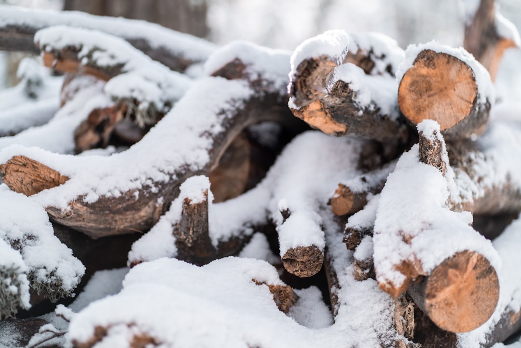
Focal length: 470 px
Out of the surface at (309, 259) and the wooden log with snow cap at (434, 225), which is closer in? the wooden log with snow cap at (434, 225)
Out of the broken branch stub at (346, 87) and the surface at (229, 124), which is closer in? the broken branch stub at (346, 87)
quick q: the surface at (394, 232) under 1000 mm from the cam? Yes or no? yes
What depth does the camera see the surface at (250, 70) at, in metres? Maybe 0.955 m.
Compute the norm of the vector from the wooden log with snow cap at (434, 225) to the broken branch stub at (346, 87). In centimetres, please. ~25.5 cm
